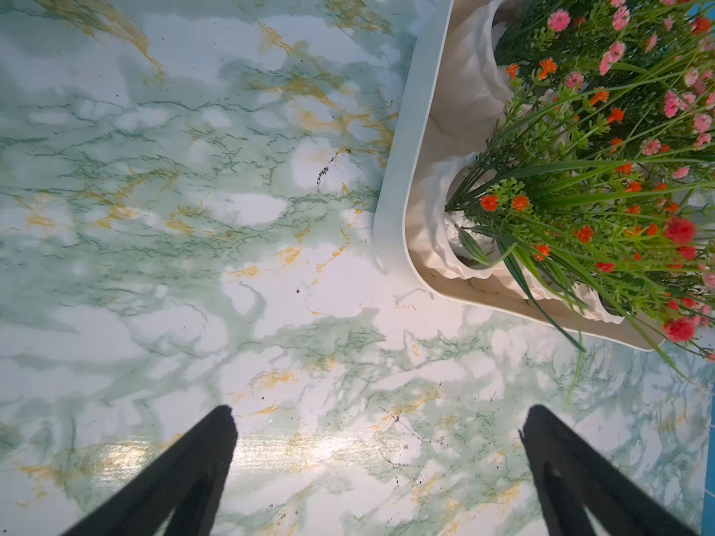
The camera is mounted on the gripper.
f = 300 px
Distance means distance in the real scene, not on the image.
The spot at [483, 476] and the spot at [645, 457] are 0.339 m apart.
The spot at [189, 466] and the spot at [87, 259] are 0.186 m apart.
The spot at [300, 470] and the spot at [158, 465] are 0.220 m apart.
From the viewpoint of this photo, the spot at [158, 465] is 0.072 m away.
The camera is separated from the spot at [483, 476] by 0.336 m.
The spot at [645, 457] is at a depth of 0.457 m.
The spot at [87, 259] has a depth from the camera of 0.202 m.
